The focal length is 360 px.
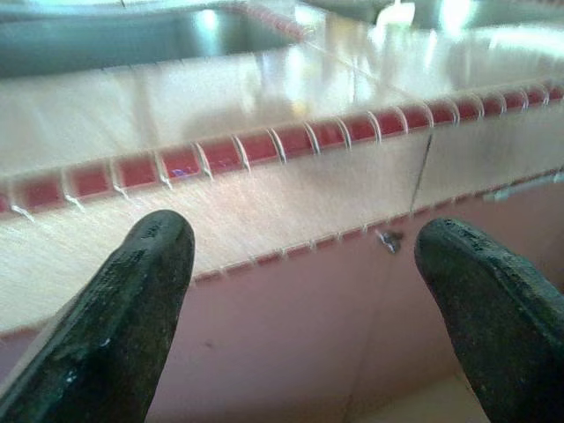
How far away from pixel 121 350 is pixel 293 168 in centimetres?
14.3

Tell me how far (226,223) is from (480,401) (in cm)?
14.5

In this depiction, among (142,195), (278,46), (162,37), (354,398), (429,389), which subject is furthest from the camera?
(429,389)

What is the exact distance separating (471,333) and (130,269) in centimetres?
7.4

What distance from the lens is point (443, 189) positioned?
25.8cm

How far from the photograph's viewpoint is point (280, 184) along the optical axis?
7.66 inches

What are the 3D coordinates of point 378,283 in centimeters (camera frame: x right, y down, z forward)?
(11.2, 8.6, 41.6)

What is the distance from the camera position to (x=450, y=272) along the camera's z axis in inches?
3.42

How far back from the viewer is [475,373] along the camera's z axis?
0.077 meters

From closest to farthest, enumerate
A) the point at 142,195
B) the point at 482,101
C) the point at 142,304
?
the point at 142,304, the point at 142,195, the point at 482,101

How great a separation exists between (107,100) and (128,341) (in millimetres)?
220

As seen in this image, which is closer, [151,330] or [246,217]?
[151,330]

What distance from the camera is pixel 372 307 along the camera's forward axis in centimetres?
44.9

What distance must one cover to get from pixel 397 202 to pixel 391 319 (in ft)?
1.001

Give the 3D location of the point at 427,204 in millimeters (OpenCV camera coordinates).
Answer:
(108, -4, 263)

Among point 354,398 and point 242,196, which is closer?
point 242,196

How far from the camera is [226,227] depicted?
19.7cm

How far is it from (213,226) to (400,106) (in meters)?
0.140

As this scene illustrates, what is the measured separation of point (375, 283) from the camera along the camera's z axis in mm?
413

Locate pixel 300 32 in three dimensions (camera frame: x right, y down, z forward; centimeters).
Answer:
(2.0, -20.6, 40.4)

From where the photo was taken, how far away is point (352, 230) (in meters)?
0.244

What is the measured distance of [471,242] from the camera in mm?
83

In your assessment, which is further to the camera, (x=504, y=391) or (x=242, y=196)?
(x=242, y=196)
